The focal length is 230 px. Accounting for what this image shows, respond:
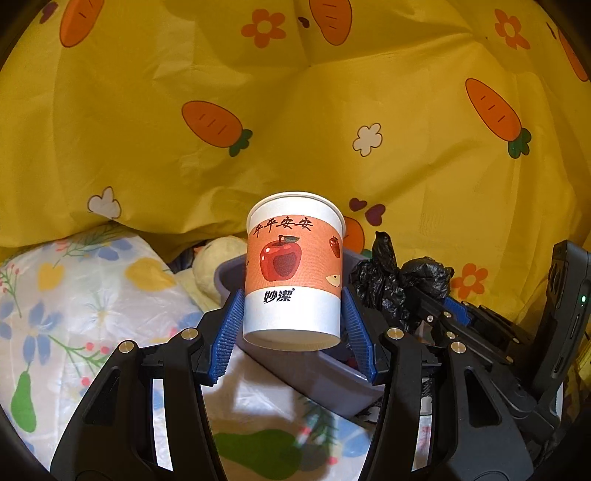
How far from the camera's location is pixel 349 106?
1.284ft

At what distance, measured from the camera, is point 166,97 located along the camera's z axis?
0.292 meters

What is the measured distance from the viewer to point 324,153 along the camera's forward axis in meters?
0.446

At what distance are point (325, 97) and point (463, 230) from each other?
1.279ft

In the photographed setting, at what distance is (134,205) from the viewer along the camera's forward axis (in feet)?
1.005

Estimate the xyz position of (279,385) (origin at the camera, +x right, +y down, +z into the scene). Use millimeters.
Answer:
(-15, 161, 203)

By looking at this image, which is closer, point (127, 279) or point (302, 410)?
point (302, 410)

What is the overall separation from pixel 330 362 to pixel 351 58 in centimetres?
51.1

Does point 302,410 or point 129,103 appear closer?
point 302,410

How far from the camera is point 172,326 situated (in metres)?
0.228

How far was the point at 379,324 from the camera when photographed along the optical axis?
0.269 ft

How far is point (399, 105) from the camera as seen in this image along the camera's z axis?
33.5cm

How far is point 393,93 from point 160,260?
1.659ft

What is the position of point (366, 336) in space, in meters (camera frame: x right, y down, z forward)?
(0.028, 0.037, 0.075)

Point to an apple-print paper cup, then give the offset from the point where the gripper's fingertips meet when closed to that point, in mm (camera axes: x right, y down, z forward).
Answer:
(294, 270), offset (1, -19, -27)

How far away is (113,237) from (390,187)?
512 millimetres

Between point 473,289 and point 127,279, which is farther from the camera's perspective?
point 473,289

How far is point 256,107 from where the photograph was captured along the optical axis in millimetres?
408
